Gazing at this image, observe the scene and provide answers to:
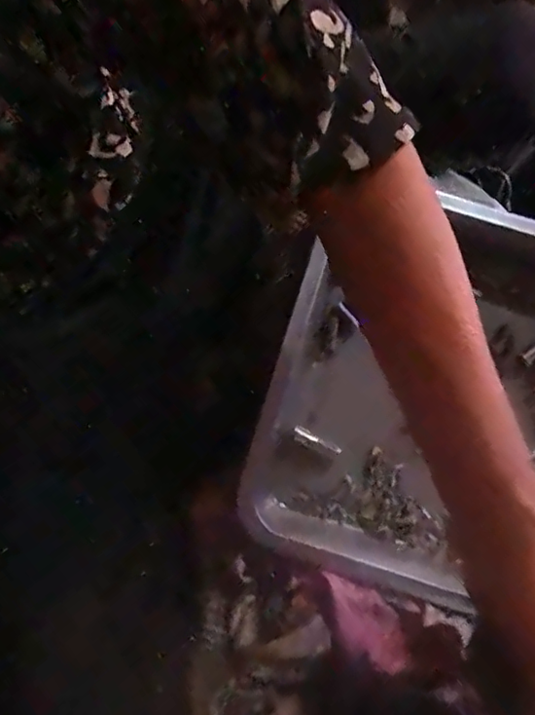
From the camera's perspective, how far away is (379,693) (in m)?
0.36

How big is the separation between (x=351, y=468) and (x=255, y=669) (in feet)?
0.50

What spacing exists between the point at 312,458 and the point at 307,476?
0.048 feet

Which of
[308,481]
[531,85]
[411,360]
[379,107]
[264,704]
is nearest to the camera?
[379,107]

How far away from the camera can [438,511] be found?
1.373 feet

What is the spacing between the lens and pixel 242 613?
371 mm

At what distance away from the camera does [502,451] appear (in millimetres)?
269

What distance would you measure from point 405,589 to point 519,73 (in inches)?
21.68

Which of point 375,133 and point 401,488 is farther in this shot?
point 401,488

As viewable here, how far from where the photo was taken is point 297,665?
1.176ft

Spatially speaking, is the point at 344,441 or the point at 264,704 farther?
the point at 344,441

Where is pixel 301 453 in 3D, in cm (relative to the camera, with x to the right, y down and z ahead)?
(2.5, 7.2, 41.4)

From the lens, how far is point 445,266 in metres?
0.27

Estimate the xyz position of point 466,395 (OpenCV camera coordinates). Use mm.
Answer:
(100, 19, 277)

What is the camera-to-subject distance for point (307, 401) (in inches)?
16.60

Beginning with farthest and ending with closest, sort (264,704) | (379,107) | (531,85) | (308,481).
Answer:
(531,85) → (308,481) → (264,704) → (379,107)

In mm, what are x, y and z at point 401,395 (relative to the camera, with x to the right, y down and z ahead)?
(75, 21, 307)

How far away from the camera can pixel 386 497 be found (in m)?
0.42

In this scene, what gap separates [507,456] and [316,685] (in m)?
0.21

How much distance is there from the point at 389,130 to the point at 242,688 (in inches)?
13.43

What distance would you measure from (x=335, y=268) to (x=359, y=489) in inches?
7.42

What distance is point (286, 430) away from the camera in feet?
1.33

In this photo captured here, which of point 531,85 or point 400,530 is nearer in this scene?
point 400,530
